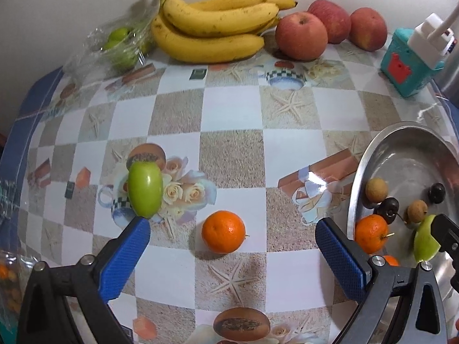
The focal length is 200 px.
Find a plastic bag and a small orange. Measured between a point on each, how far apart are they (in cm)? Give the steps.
Plastic bag: at (118, 46), depth: about 23.8 cm
Small orange: at (223, 228), depth: about 15.0 cm
Offset across the image: about 28.5 cm
Depth offset = 23.8 - 15.0 = 8.8 cm
Straight-line distance = sqrt(offset across the image^2 + depth offset^2) = sqrt(28.5^2 + 8.8^2) = 29.8 cm
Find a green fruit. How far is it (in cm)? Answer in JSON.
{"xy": [145, 177], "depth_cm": 17.1}
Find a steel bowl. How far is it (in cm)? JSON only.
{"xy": [398, 156], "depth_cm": 17.5}
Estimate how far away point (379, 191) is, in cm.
15.2
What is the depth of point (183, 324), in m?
0.143
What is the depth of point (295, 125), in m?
0.207
